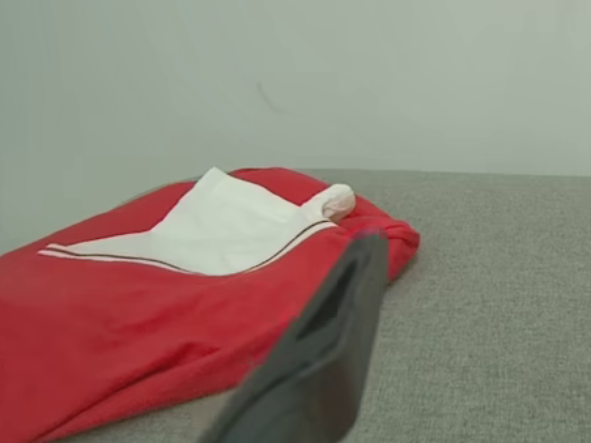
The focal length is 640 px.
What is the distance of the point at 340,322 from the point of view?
0.089 metres

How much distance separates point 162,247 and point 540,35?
1.269 feet

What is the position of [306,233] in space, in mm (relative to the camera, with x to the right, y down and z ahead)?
(7, 6, 358)

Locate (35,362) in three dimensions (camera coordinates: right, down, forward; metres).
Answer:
(-0.098, 0.056, 0.291)

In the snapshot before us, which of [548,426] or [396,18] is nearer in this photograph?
[548,426]

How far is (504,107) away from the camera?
597 mm

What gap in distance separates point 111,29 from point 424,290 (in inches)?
19.89

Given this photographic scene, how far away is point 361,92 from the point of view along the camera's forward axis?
0.643 m

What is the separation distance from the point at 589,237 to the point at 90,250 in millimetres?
269

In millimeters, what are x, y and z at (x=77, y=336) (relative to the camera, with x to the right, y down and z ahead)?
(-85, 48, 297)

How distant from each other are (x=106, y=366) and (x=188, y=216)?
15.2 centimetres

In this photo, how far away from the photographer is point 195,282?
33.2 centimetres

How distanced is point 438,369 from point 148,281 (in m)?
0.147

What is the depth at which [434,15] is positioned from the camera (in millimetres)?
589

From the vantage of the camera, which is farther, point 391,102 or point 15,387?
point 391,102

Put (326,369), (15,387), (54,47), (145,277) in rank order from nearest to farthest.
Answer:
(326,369) → (15,387) → (145,277) → (54,47)

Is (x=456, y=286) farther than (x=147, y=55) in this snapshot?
No

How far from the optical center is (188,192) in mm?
443

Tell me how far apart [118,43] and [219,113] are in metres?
0.115

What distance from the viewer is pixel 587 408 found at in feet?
0.745

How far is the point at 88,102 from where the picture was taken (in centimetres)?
75.0

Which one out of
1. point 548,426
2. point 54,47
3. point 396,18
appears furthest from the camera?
point 54,47

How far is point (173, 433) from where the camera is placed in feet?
0.885
